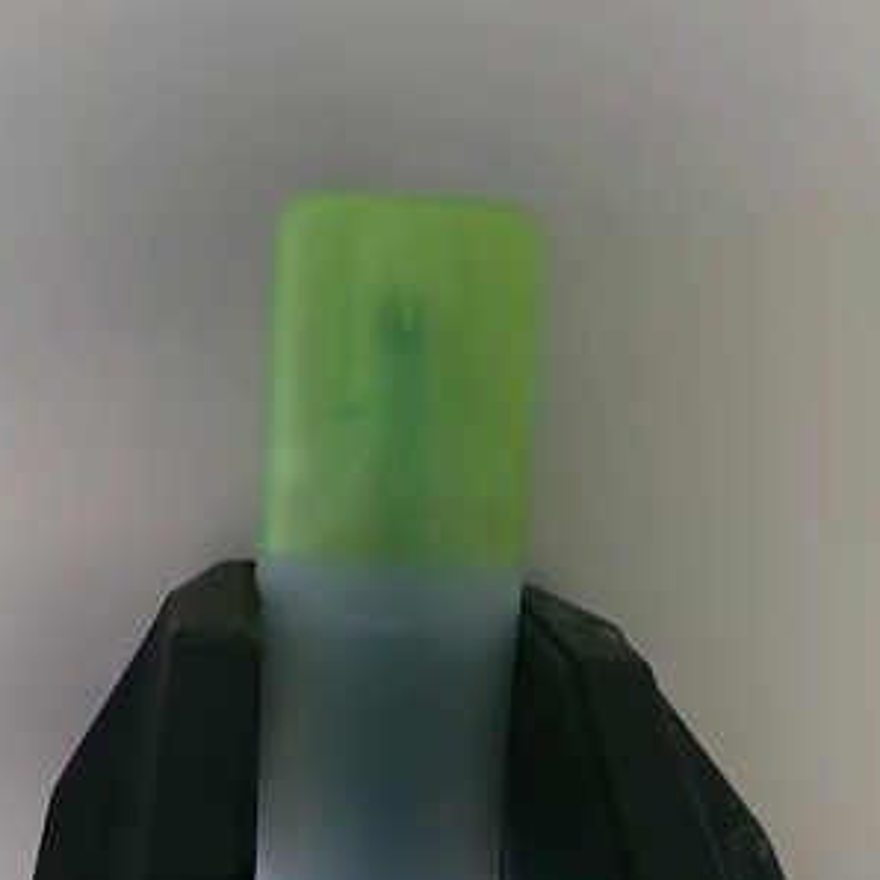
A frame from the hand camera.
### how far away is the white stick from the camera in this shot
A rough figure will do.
Roughly 109 millimeters from the viewpoint.

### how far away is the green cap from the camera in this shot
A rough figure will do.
Roughly 107 millimeters from the viewpoint.

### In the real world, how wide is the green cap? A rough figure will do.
Probably around 25 millimeters.

